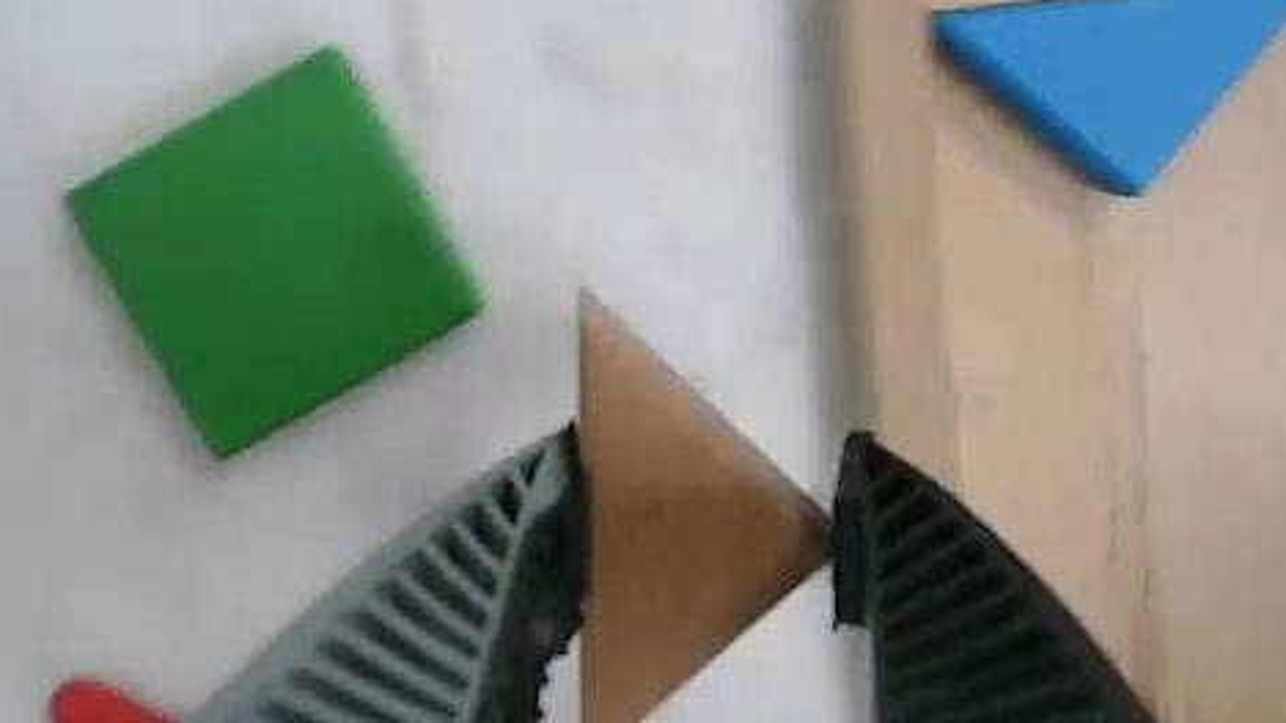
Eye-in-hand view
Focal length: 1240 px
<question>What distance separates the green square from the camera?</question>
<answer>about 5.7 in</answer>
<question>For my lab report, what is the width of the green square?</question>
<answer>about 1.4 in</answer>
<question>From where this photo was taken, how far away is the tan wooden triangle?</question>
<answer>about 4.4 in</answer>
